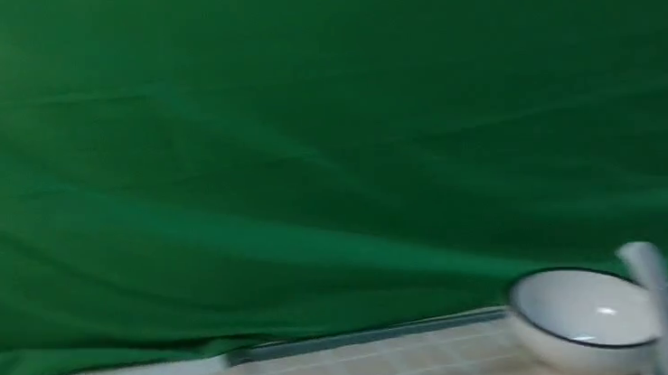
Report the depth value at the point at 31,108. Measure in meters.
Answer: I'd estimate 0.571 m.
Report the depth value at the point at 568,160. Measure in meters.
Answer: I'd estimate 0.715 m.
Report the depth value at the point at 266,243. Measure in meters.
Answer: I'd estimate 0.647 m.
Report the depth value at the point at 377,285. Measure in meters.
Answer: I'd estimate 0.680 m.
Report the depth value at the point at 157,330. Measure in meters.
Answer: I'd estimate 0.636 m.
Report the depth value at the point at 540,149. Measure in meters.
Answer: I'd estimate 0.706 m.
